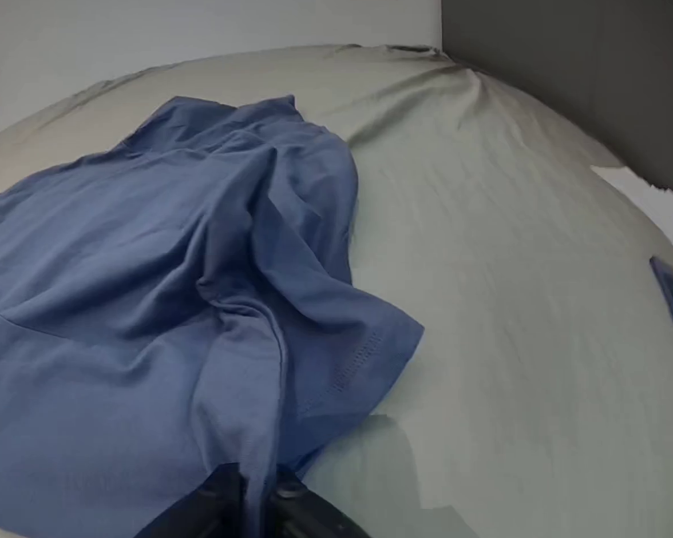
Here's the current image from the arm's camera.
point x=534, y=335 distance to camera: 165 mm
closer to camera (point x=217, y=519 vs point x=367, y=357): point x=217, y=519
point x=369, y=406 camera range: 123 mm
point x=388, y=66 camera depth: 680 mm
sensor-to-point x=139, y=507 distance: 87 mm
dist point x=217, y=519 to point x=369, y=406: 77 mm
